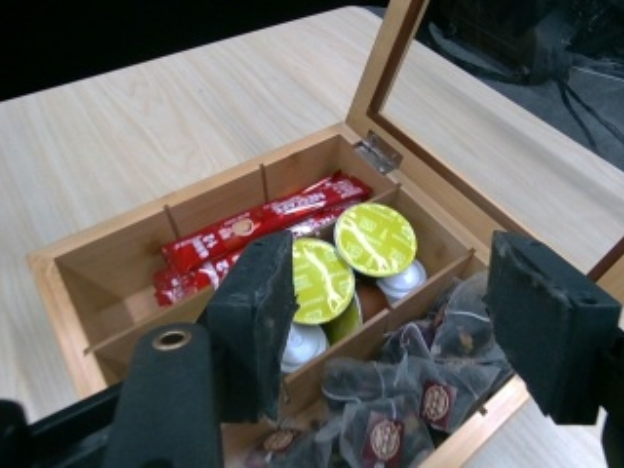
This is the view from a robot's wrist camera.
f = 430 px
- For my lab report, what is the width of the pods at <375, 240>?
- 5.4 centimeters
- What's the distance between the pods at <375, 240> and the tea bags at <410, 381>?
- It's about 8.6 centimeters.
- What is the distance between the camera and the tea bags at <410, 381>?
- 22.8 centimeters or so.
